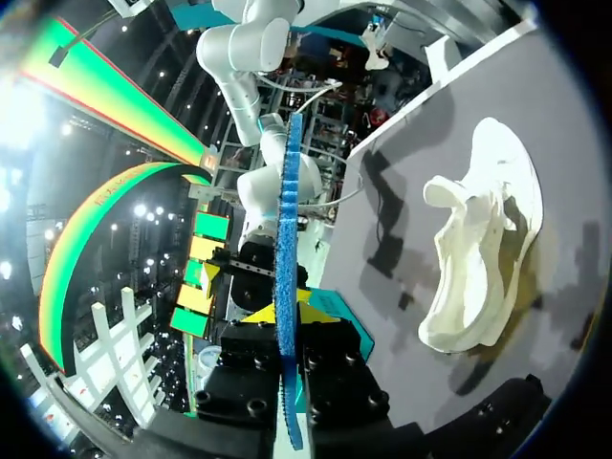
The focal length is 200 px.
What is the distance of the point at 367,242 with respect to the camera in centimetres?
60.1

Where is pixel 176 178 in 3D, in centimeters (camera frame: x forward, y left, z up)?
(541.7, 387.8, 159.8)

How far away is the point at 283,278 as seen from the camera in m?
0.074

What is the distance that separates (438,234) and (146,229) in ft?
20.818

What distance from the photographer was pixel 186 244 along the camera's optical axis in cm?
652.2

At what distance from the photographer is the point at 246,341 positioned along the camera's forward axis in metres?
0.072

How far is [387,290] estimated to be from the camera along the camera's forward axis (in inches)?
17.00

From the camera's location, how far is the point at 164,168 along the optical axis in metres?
4.611

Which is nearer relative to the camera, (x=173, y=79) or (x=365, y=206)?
(x=365, y=206)

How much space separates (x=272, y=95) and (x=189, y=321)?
7182mm

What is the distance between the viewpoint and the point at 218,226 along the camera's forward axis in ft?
21.594

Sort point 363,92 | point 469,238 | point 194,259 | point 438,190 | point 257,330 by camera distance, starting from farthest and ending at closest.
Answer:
point 194,259 → point 363,92 → point 469,238 → point 438,190 → point 257,330

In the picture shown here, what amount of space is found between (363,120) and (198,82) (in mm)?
5432

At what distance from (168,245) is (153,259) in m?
0.804

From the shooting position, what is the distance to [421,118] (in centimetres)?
38.8

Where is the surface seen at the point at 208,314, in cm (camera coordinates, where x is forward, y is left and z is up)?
(612.4, 314.9, -297.0)

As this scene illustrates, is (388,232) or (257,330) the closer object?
(257,330)

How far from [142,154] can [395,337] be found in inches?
248.47

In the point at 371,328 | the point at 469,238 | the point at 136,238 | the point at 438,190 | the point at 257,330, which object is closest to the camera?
the point at 257,330

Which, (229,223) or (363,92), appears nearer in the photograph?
(363,92)

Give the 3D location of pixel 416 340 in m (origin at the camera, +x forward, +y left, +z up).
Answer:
(0.282, -0.214, -0.204)

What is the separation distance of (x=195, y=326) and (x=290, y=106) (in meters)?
7.178

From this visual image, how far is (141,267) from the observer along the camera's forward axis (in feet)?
14.734
